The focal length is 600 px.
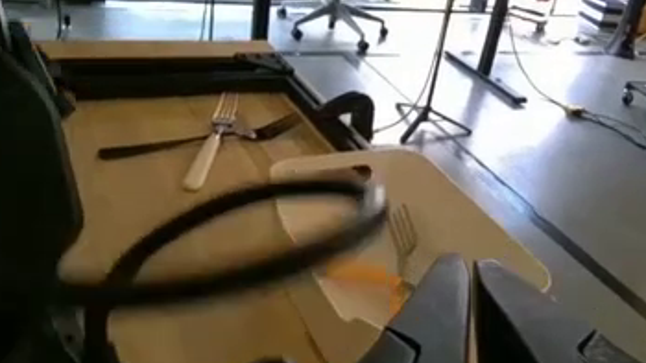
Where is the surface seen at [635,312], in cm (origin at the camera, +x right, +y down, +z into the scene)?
(102.2, 43.3, 182.2)

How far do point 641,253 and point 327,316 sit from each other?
6.934ft

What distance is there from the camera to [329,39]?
367.7 cm

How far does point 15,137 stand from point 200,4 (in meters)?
3.776

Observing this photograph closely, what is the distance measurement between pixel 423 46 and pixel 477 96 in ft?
2.174

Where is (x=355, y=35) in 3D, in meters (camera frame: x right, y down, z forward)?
(0.211, -0.911, 3.748)

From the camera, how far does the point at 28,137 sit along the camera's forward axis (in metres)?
0.166

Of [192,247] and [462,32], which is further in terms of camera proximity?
[462,32]

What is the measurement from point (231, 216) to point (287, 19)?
3267 mm

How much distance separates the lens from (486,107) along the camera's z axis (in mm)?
3162

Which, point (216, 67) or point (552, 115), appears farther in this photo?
point (552, 115)

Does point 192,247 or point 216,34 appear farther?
point 216,34

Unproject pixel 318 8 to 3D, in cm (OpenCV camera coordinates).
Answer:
(-1.6, -102.3, 357.1)

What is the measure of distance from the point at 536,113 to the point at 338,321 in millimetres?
3070

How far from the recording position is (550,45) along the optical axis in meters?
4.353

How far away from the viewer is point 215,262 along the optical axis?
48.6cm

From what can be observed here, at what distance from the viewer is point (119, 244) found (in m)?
0.495

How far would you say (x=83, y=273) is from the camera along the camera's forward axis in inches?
18.20

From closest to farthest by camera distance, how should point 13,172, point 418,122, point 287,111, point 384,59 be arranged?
point 13,172 < point 287,111 < point 418,122 < point 384,59

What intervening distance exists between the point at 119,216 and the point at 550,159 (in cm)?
253.1

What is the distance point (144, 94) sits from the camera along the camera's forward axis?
0.721 metres

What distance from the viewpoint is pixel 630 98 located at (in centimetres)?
348.2

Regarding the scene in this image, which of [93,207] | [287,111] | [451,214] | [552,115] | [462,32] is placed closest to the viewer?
[451,214]
